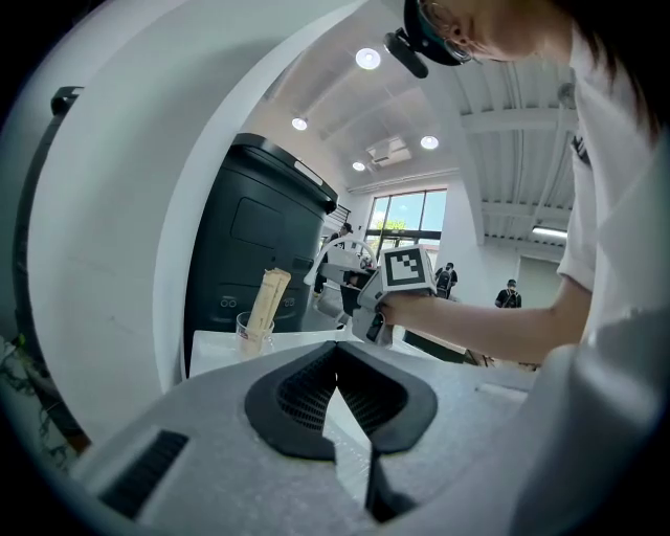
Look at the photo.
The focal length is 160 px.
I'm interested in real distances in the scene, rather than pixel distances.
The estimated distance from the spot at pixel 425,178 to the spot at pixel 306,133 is 4.6 metres.
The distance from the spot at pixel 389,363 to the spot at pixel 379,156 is 6.1 metres.
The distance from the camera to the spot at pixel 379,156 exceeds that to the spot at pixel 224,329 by 4.3 metres.
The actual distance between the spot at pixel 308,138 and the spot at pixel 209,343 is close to 6.7 metres.
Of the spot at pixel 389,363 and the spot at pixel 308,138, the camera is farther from the spot at pixel 308,138.
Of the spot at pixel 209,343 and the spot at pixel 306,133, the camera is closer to the spot at pixel 209,343.
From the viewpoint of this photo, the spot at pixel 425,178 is 4.9 metres away.
